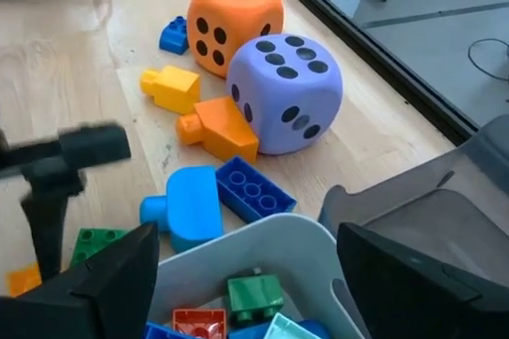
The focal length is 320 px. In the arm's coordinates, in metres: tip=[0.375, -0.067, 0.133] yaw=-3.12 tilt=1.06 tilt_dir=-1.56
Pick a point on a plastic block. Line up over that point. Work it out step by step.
Plastic block: at (214, 127)
Spot straight below the gripper: (232, 331)
Error right in the image ~ -0.014 m
Error up in the image ~ 0.158 m
Image right, in the arm's axes = (cos(yaw), sin(yaw)) = (cos(-3.12), sin(-3.12)) = (-1.000, -0.022)
Image up, in the arm's axes = (-sin(yaw), cos(yaw)) = (0.022, -1.000)
Move = error right * image right + error up * image up = -0.014 * (-1.000, -0.022) + 0.158 * (0.022, -1.000) = (0.017, -0.158) m
Target = tip + move = (0.375, -0.067) + (0.017, -0.158) = (0.392, -0.225) m
Distance to move = sqrt(0.017**2 + (-0.158)**2) = 0.159 m
Lined up to begin with (within 0.02 m)? 0.159 >= 0.02, so no
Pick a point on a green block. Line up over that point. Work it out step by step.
Green block: at (256, 301)
Spot straight below the gripper: (232, 331)
Error right in the image ~ 0.013 m
Error up in the image ~ 0.013 m
Image right, in the arm's axes = (cos(yaw), sin(yaw)) = (cos(-3.12), sin(-3.12)) = (-1.000, -0.022)
Image up, in the arm's axes = (-sin(yaw), cos(yaw)) = (0.022, -1.000)
Move = error right * image right + error up * image up = 0.013 * (-1.000, -0.022) + 0.013 * (0.022, -1.000) = (-0.013, -0.013) m
Target = tip + move = (0.375, -0.067) + (-0.013, -0.013) = (0.362, -0.080) m
Distance to move = sqrt((-0.013)**2 + (-0.013)**2) = 0.018 m
Lined up to begin with (within 0.02 m)? 0.018 < 0.02, so yes
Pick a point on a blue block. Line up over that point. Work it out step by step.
Blue block: at (250, 194)
Spot straight below the gripper: (232, 331)
Error right in the image ~ 0.016 m
Error up in the image ~ 0.102 m
Image right, in the arm's axes = (cos(yaw), sin(yaw)) = (cos(-3.12), sin(-3.12)) = (-1.000, -0.022)
Image up, in the arm's axes = (-sin(yaw), cos(yaw)) = (0.022, -1.000)
Move = error right * image right + error up * image up = 0.016 * (-1.000, -0.022) + 0.102 * (0.022, -1.000) = (-0.014, -0.102) m
Target = tip + move = (0.375, -0.067) + (-0.014, -0.102) = (0.361, -0.169) m
Distance to move = sqrt((-0.014)**2 + (-0.102)**2) = 0.103 m
Lined up to begin with (within 0.02 m)? 0.103 >= 0.02, so no
